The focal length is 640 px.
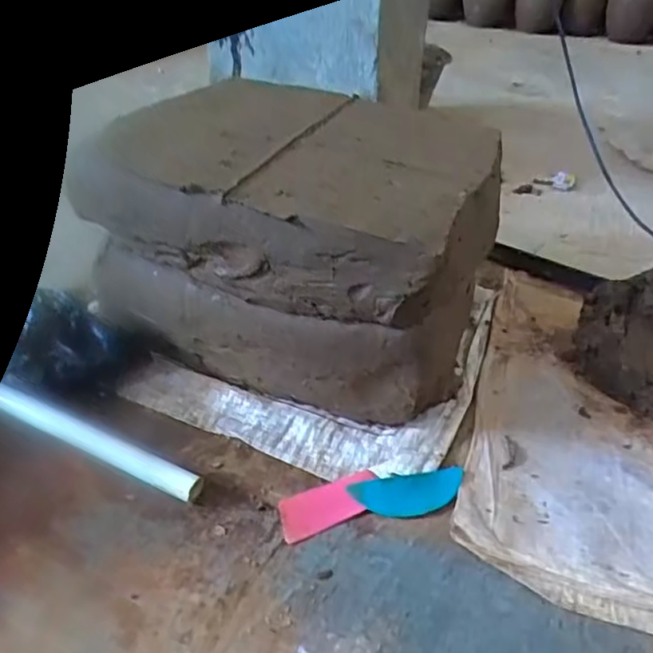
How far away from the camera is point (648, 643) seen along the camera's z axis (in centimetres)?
50.4

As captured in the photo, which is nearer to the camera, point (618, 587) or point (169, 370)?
point (618, 587)

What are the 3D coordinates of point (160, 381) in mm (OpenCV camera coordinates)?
(-187, 62, 717)

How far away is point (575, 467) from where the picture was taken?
650 millimetres

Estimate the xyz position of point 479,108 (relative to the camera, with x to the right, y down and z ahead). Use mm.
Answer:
(550, -783, 2293)

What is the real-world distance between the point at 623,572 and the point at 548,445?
0.497ft

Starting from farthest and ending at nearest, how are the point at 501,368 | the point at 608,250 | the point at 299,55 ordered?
the point at 299,55, the point at 608,250, the point at 501,368

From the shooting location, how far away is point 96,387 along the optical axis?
68.8 centimetres

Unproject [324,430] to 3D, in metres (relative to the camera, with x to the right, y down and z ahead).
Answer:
(-0.002, 0.111, 0.678)

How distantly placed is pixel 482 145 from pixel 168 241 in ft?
1.283

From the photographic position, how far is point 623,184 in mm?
1370

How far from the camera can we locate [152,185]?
619 millimetres

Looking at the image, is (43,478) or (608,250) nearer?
(43,478)

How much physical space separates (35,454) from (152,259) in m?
0.230

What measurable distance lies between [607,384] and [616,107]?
1.636 m

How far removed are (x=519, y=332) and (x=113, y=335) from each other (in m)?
0.514

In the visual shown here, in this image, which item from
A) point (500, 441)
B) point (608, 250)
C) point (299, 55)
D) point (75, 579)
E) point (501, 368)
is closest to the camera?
point (75, 579)

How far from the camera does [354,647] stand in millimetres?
493

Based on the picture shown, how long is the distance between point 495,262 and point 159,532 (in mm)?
664

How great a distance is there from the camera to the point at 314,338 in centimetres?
63.3

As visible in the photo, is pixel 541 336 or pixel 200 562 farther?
pixel 541 336

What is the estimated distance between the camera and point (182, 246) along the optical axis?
65.3cm

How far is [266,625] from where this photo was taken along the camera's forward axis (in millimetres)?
505
